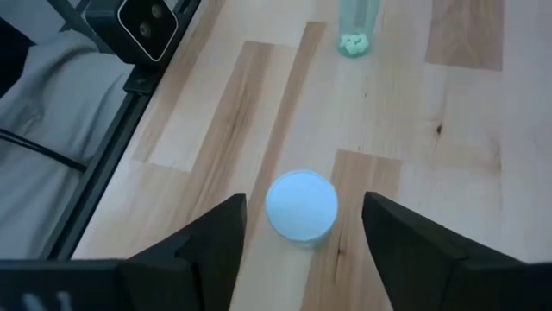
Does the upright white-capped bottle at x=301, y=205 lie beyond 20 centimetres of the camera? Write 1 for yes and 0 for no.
0
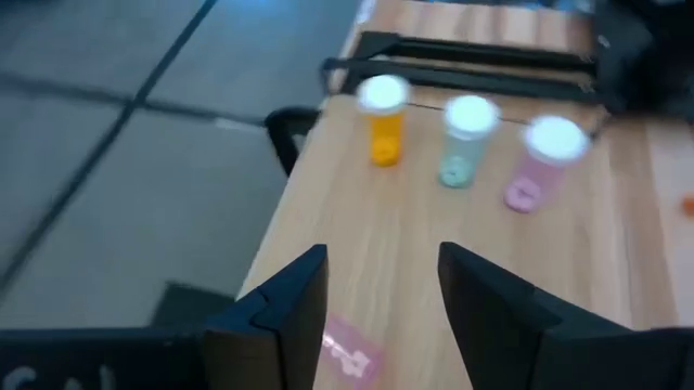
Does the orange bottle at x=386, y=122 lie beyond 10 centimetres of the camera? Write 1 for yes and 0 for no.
1
